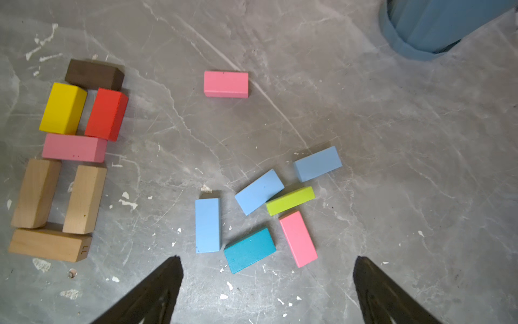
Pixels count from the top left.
the pink block at <224, 84> L/R of the gripper:
Left
fingertips to the dark brown block at <87, 74>:
12.4 inches
jaw tip to the red block at <103, 126> distance:
10.3 inches
nearest to tool tip (the yellow block at <65, 104> vs the green block at <297, 197>):
The green block
Image-frame vertical shift to point the gripper at the pink block at <224, 84>:
Up
